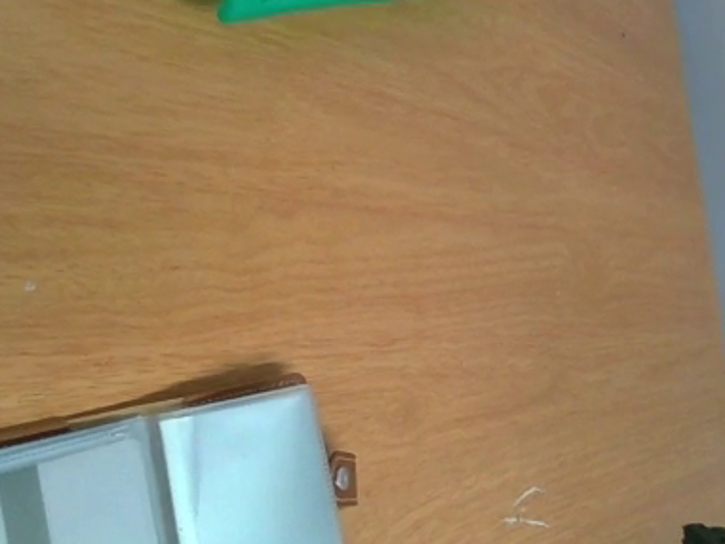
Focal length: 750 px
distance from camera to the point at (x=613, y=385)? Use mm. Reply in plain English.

The depth of the point at (x=613, y=385) is 526 millimeters.

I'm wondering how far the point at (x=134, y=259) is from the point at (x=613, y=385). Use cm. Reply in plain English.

A string stretched from the point at (x=613, y=385) to the point at (x=134, y=259) would measure 37.4 centimeters.

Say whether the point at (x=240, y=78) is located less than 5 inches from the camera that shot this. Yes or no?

No.

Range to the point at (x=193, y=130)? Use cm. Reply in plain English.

Along the camera's viewing axis, the point at (x=193, y=130) is 29.9 centimeters out.

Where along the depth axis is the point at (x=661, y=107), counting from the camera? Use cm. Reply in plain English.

The depth of the point at (x=661, y=107) is 68.2 centimeters.

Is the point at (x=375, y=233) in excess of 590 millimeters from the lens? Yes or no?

No.

